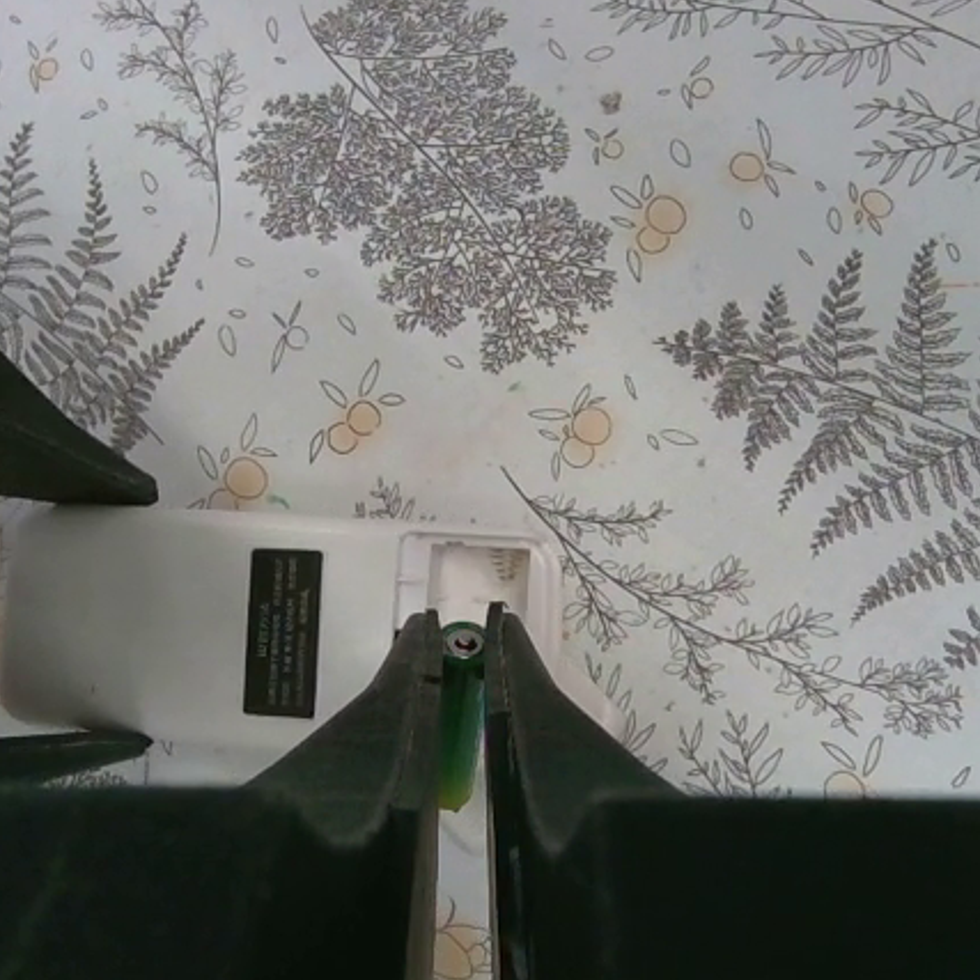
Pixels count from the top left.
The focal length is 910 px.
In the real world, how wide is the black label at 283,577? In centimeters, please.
Close to 1.6 centimeters.
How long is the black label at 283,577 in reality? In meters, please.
About 0.036 meters.
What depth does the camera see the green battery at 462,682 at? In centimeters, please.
Estimated at 12.9 centimeters.
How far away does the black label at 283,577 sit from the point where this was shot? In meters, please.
Roughly 0.202 meters.
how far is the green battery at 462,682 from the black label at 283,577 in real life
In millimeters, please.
roughly 84 millimeters
